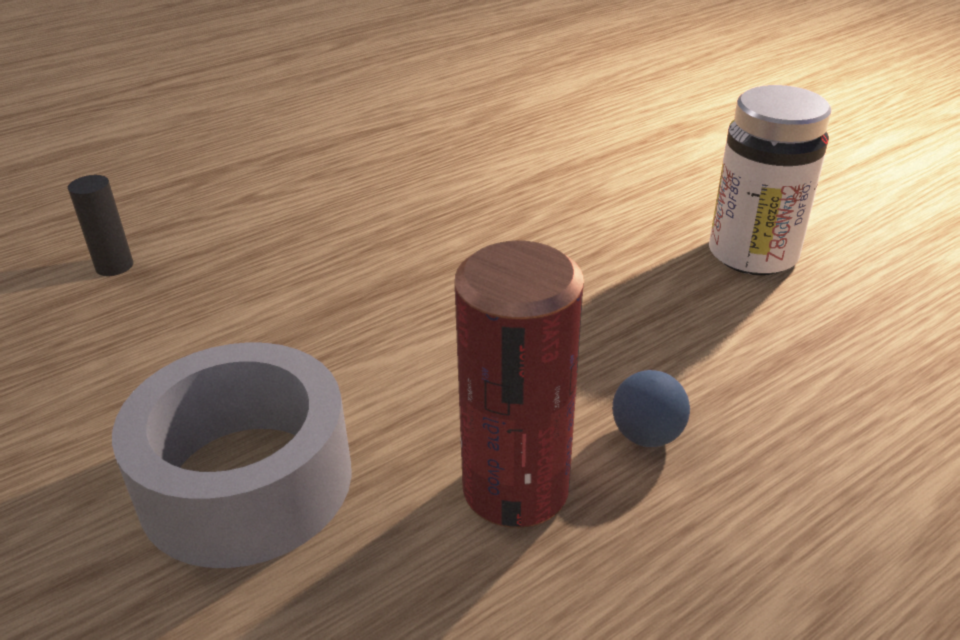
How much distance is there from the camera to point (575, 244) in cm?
62.3

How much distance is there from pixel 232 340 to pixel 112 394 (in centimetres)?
7.5

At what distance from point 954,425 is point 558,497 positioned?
0.227 m

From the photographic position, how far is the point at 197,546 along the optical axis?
40.0cm

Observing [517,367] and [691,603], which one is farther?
[691,603]

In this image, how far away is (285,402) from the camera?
1.521 feet

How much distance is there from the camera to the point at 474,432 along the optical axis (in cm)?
39.3

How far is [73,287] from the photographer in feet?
1.936

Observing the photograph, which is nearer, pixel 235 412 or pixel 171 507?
pixel 171 507

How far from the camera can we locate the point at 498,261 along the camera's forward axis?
367mm

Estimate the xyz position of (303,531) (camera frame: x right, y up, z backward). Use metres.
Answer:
(-0.083, -0.099, -0.415)

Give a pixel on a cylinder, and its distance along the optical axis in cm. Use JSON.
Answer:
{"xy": [101, 224], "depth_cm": 57.7}

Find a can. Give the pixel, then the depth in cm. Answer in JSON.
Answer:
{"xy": [517, 379], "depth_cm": 36.3}

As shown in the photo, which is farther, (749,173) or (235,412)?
(749,173)

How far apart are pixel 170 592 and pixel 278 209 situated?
33.9 cm

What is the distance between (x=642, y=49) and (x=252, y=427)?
0.624 meters

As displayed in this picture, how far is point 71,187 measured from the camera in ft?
1.863

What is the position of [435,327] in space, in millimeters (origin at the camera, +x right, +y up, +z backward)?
(-28, -5, -550)

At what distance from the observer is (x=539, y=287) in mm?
352
